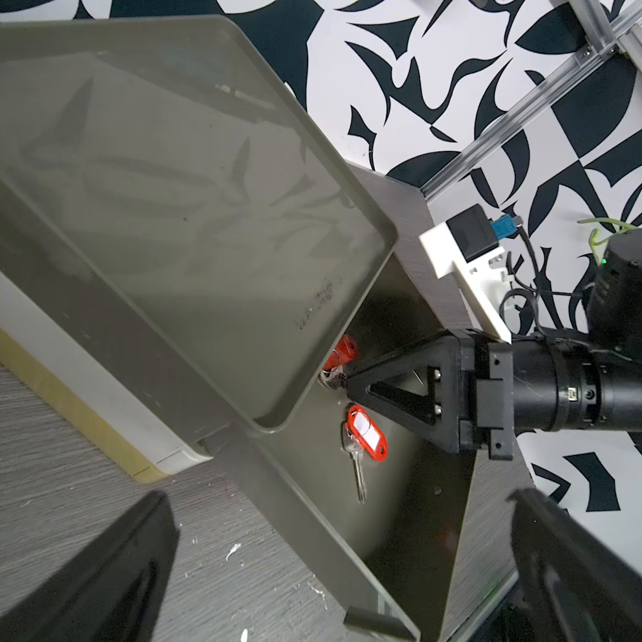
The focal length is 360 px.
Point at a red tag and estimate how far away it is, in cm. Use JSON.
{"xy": [360, 424], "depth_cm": 27.3}
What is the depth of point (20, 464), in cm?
25.6
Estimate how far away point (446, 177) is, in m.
0.904
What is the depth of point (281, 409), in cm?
16.7
